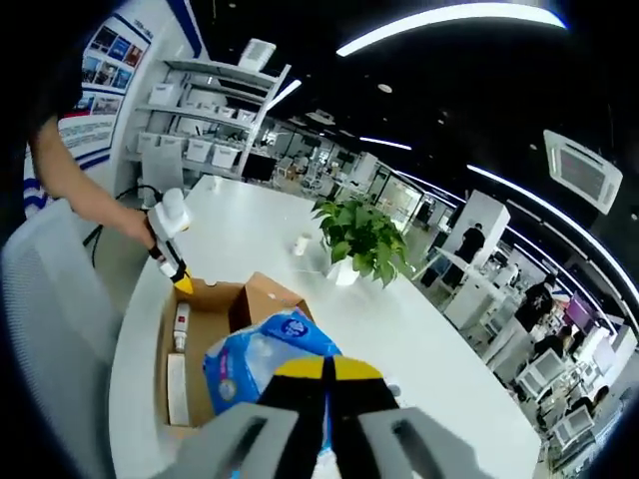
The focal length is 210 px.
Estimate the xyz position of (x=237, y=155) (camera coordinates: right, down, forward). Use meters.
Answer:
(-1.029, -1.157, 2.014)

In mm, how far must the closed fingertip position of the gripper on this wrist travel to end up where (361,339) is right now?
476

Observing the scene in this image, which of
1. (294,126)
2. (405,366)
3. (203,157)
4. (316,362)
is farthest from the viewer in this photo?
(294,126)

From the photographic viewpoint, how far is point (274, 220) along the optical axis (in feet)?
3.543

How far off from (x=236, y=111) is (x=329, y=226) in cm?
304.7

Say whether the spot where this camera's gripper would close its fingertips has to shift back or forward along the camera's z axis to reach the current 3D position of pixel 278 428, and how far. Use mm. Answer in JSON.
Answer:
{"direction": "back", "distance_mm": 79}

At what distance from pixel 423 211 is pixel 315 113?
14.215 ft

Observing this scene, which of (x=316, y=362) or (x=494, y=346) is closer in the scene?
(x=316, y=362)

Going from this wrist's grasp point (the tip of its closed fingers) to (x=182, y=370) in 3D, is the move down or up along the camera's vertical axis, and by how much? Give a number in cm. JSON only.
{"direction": "down", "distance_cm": 11.0}

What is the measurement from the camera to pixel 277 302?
475 mm

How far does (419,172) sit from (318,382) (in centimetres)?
660.6

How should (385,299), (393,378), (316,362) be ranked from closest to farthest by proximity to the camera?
(316,362)
(393,378)
(385,299)

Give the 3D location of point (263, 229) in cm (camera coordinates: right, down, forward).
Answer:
(-29.8, -13.1, 92.6)

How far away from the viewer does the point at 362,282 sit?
87.8 cm

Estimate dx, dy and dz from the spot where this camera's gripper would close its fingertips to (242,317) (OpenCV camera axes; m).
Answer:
(-0.184, 0.065, 0.257)

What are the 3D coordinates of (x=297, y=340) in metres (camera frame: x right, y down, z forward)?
(-0.021, 0.057, 0.135)

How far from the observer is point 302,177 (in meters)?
5.937

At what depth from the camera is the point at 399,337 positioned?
0.637 m

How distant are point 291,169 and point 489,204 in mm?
5583

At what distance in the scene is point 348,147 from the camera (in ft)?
18.971

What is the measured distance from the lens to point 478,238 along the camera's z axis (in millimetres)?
4155

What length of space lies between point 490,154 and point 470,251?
2543 mm

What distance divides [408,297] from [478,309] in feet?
7.971

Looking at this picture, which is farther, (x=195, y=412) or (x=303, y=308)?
(x=303, y=308)

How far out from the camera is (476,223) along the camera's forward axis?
4.392 m

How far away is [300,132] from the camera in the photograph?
5.505 m

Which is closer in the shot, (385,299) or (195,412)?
(195,412)
